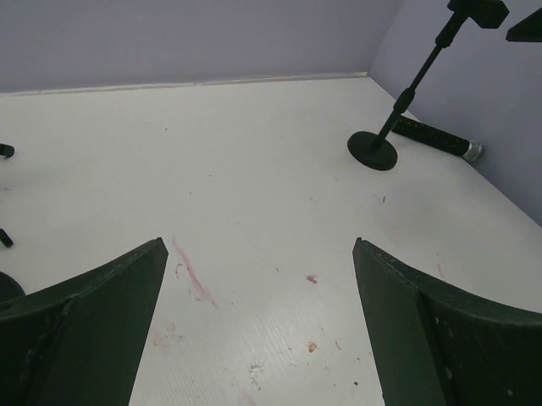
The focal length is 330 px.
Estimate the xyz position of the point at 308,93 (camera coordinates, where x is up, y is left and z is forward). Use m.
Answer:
(0.273, -0.085, 0.795)

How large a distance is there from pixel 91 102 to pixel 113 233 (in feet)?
0.920

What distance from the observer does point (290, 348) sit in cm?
38.6

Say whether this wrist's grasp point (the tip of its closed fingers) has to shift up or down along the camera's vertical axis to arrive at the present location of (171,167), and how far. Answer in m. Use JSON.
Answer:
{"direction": "up", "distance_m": 0.080}

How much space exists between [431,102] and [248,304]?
0.753 meters

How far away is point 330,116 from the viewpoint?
0.755m

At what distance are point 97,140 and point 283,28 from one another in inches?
18.18

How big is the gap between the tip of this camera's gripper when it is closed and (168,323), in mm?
268

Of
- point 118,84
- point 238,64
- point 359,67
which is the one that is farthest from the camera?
point 359,67

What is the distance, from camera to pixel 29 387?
6.9 cm

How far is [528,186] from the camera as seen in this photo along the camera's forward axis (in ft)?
2.419

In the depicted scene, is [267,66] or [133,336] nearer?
[133,336]

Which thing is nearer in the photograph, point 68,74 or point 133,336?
point 133,336

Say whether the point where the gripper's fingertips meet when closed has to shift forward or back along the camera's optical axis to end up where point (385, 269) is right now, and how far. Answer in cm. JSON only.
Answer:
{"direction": "back", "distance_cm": 4.1}

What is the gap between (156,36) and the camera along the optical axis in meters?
0.589

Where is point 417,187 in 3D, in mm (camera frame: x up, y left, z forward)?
(40, -291, 668)

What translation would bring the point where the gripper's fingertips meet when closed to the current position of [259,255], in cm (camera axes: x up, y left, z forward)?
(-4.7, 1.3, 30.9)

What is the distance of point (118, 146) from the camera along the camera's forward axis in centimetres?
51.6

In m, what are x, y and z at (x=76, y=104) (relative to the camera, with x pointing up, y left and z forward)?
(0.173, 0.330, 0.552)

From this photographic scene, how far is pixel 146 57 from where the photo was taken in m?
0.609

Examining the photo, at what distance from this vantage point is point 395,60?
915mm

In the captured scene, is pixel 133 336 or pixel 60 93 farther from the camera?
pixel 60 93

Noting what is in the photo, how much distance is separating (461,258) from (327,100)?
0.460 m

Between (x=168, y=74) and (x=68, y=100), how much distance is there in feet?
0.633

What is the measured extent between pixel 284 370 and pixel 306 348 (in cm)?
3.9

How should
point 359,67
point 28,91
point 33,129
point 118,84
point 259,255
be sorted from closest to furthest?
point 259,255 → point 33,129 → point 28,91 → point 118,84 → point 359,67

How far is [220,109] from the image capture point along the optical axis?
0.655 metres
